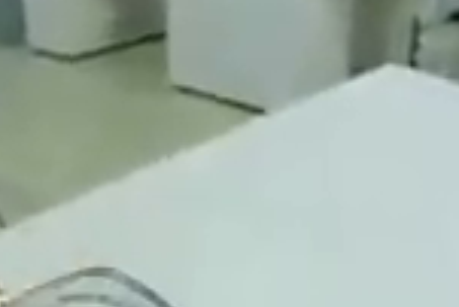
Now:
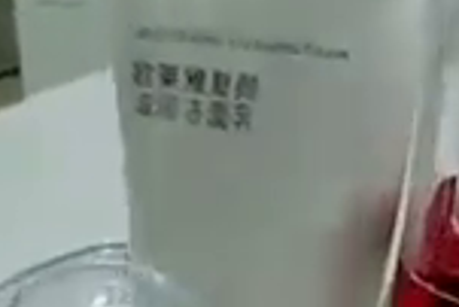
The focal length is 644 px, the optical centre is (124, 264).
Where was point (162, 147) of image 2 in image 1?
out of view
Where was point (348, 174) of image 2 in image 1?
out of view
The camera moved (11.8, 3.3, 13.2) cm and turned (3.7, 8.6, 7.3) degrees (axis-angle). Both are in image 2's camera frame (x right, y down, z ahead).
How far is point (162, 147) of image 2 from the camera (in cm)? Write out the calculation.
Same point in image 1: out of view, so can't triangulate
Estimated depth: about 10.2 cm
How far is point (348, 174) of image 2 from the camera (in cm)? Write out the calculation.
Same point in image 1: out of view, so can't triangulate
Estimated depth: about 8.5 cm
